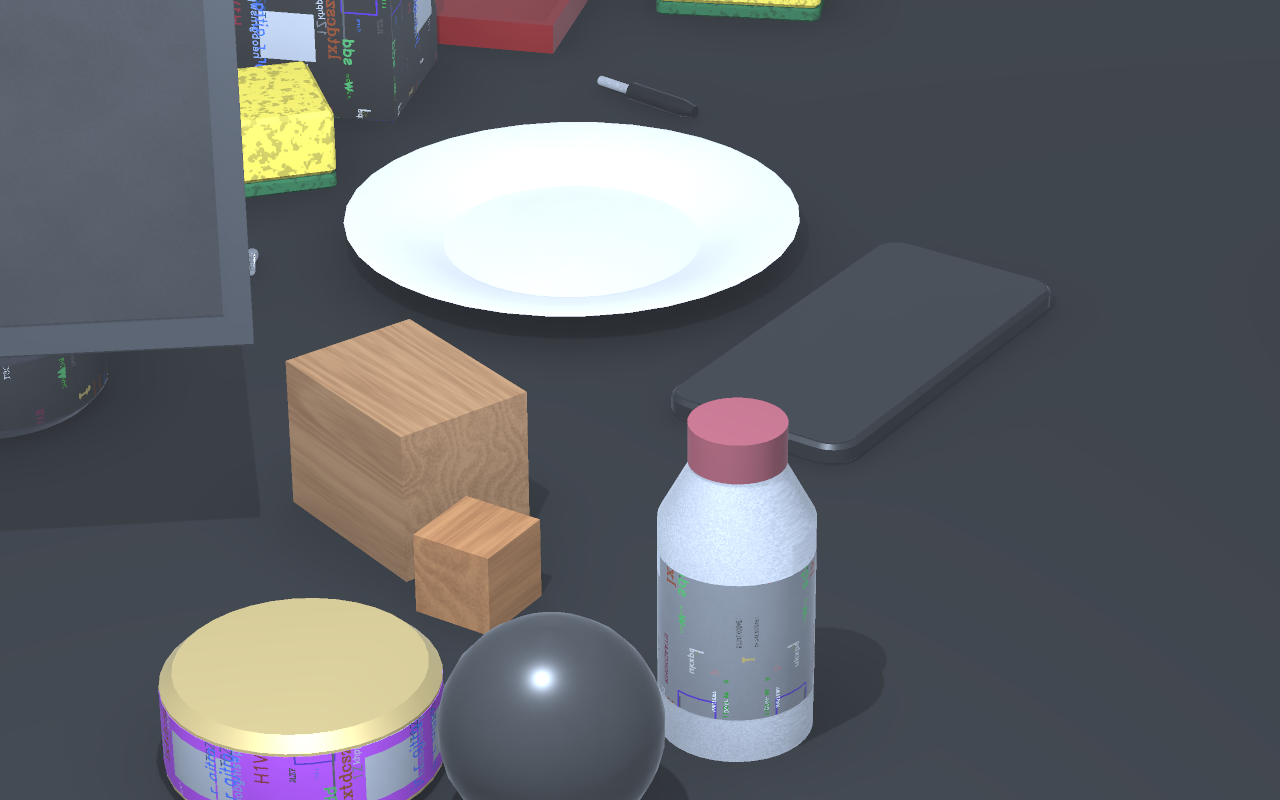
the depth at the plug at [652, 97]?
1.56 m
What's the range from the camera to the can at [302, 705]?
1.10 m
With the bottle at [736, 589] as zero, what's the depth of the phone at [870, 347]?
0.25 m
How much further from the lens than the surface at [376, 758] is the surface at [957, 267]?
0.32 m
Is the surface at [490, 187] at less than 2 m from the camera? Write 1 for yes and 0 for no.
1
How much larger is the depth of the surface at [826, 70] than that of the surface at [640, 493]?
0.33 m
